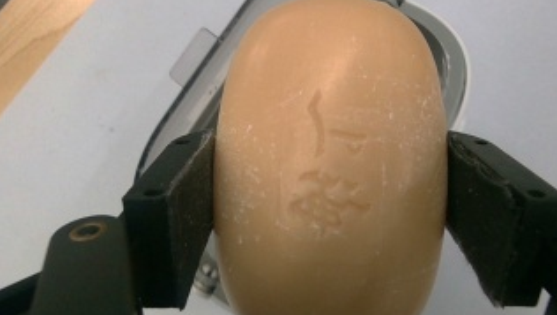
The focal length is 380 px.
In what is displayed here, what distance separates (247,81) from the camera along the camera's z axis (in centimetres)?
9.7

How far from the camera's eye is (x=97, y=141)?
0.650 ft

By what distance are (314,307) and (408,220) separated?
0.029 meters

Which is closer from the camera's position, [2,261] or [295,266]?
[295,266]

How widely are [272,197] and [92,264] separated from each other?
3.7 centimetres

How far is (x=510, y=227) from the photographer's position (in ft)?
0.234

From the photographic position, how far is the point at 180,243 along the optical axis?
3.12 inches

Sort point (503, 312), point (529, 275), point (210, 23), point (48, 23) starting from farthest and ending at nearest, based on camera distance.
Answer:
1. point (48, 23)
2. point (210, 23)
3. point (503, 312)
4. point (529, 275)

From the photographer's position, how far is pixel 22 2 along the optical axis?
244 millimetres

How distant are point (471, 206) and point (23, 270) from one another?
0.665 feet

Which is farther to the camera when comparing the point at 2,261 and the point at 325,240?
the point at 2,261

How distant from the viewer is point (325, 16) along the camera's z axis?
0.096m

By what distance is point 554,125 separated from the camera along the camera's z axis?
0.168 metres

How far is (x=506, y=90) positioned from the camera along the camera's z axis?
0.571ft

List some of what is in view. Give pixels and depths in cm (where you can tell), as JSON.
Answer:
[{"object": "soap bar", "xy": [330, 175], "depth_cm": 8.3}, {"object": "clear dish", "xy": [185, 53]}]

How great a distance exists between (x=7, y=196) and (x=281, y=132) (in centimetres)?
17.8

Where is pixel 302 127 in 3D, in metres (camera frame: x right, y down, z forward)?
(0.005, -0.007, 0.086)

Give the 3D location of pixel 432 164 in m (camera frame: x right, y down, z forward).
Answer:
(0.037, 0.002, 0.090)
